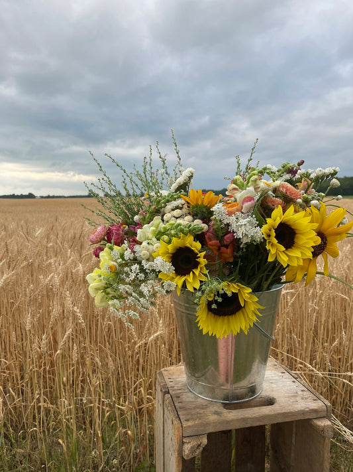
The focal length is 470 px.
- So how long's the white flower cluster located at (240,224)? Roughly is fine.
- 0.11m
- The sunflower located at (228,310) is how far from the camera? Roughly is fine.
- 0.98m
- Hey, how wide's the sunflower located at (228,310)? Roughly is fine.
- 0.13m
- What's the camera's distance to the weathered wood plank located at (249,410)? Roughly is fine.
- 1.11m
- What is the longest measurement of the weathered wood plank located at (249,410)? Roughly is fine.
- 0.37m
